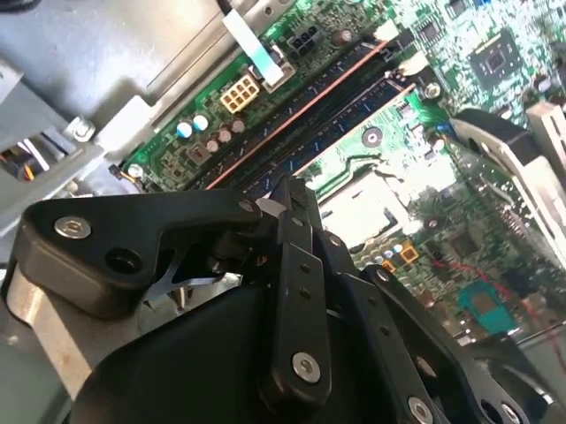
Query: Note to self: check how much farther point column 420, row 151 is from the camera than point column 401, row 67. I need it in inches. Format: JSON
Result: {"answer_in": 1.4}
Query: Tell me the distance from the viewpoint to point column 62, row 17. I need it in inches. Format: JSON
Result: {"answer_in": 7.1}
Query: depth of point column 96, row 185
I need it in inches. Format: JSON
Result: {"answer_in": 8.8}
Query: How far into the scene is point column 210, row 261, counting from the camera (inches)? Format: JSON
Result: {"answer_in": 4.2}
Query: Measure how far point column 96, row 185 and point column 420, row 151 are from each other. I need it in inches. Format: JSON
Result: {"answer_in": 7.9}
Query: So how far is point column 401, row 67 from point column 219, row 237 (inches)? Format: JSON
Result: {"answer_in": 5.0}
Query: Estimate how far from the lens point column 160, row 247 is. I need it in inches. Format: JSON
Result: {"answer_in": 3.4}
